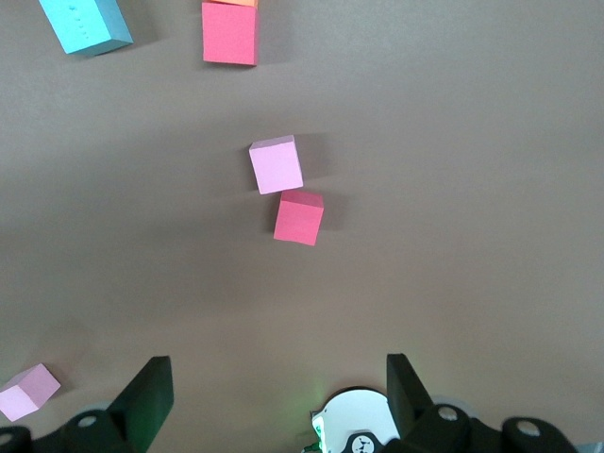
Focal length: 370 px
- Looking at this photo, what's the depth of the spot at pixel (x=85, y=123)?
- 51.3 centimeters
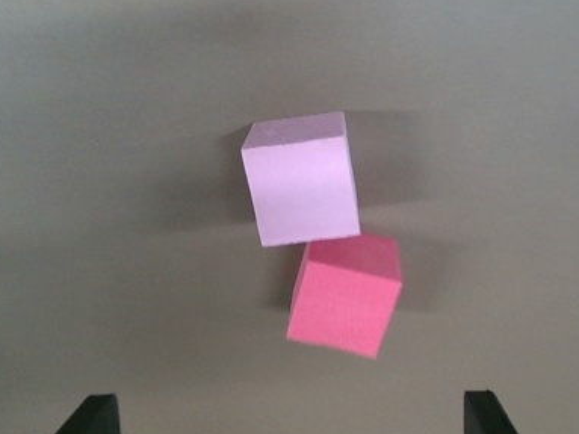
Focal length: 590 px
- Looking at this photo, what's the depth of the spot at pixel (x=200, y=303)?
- 44.4 centimeters
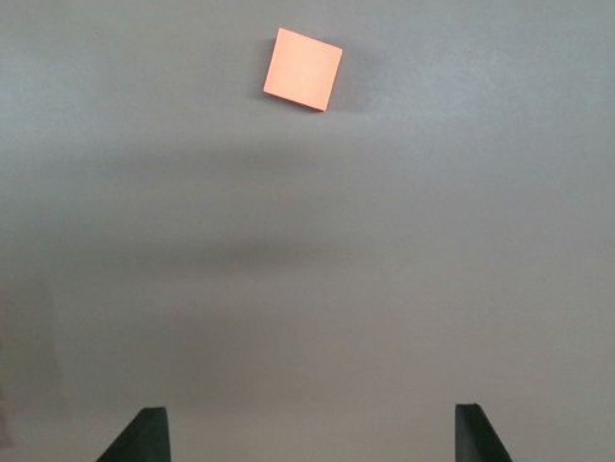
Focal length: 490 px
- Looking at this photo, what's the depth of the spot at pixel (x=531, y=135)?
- 51.0 centimeters
